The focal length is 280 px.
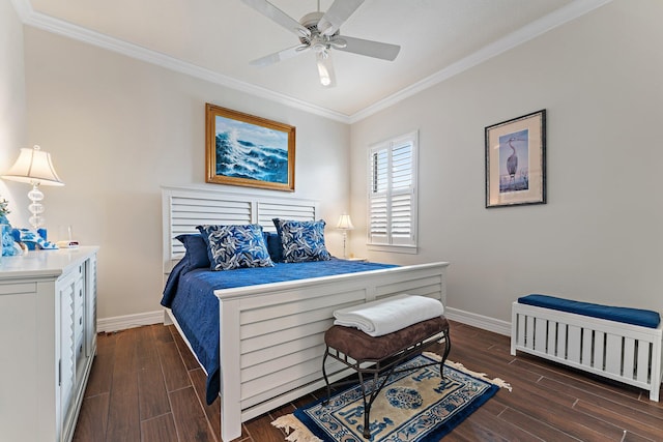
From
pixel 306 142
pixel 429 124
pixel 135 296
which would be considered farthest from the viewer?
pixel 306 142

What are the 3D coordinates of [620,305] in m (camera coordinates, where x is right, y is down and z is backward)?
(2.15, 0.63, -2.07)

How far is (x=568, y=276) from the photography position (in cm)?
233

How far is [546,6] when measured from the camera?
2.27m

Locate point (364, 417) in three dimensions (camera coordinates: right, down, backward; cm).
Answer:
(17, 103, -146)

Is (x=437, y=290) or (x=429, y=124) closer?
(x=437, y=290)

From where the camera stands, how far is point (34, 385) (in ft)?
3.45

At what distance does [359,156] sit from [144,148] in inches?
114

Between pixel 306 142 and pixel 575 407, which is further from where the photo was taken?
pixel 306 142

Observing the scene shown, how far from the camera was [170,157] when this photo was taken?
10.0 feet

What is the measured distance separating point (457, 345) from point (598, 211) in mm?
1563

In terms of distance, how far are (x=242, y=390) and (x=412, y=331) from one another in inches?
38.8

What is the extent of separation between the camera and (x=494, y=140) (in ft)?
9.20

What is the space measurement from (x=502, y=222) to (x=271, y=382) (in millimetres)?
2522

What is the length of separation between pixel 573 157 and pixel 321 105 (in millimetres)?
3090

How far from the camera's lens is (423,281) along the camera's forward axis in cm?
245

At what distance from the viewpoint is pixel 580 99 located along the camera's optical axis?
2.26 meters

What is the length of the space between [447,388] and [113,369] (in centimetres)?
235

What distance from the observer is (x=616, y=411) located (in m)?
1.59

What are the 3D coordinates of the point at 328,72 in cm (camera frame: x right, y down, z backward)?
(-2, -122, -230)

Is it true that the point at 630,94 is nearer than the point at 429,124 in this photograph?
Yes

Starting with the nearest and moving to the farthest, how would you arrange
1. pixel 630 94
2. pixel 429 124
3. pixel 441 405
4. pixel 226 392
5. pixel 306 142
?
pixel 226 392
pixel 441 405
pixel 630 94
pixel 429 124
pixel 306 142

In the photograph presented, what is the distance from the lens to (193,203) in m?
3.11
